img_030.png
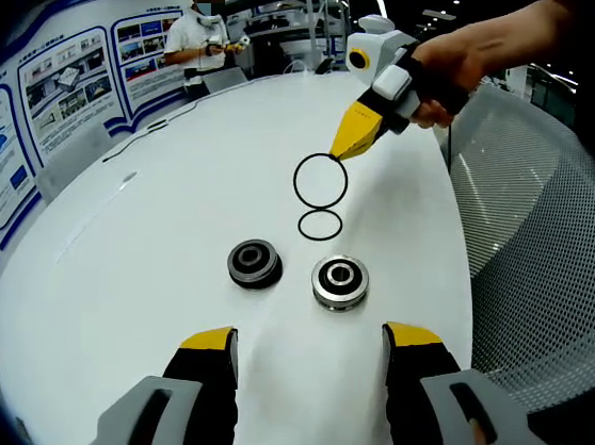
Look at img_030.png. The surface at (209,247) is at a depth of 0.217 m.
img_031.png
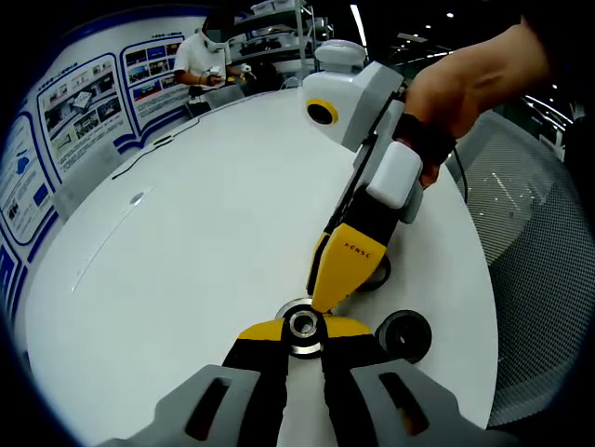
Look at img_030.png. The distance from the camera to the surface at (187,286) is 0.184 m.
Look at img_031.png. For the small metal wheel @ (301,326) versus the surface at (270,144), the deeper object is the surface at (270,144).
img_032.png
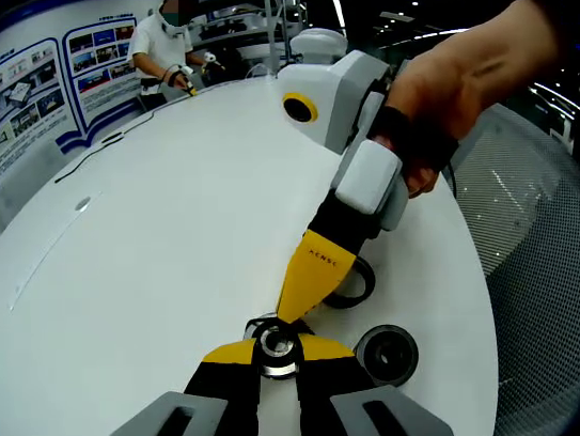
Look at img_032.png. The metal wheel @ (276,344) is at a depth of 0.123 m.
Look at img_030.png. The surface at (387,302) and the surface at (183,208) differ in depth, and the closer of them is the surface at (387,302).
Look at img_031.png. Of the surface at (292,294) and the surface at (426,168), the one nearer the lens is the surface at (426,168).
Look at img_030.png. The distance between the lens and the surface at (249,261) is 0.177 m.
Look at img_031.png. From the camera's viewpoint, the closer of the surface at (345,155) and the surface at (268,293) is the surface at (268,293).
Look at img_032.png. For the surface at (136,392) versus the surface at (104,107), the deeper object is the surface at (104,107).
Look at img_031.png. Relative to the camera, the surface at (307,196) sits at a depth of 0.246 m.
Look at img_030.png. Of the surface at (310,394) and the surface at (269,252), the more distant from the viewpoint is the surface at (269,252).
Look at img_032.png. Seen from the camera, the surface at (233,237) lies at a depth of 0.210 m.
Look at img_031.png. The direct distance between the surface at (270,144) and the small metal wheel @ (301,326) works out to 0.362 m.
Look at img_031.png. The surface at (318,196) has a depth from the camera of 0.244 m.
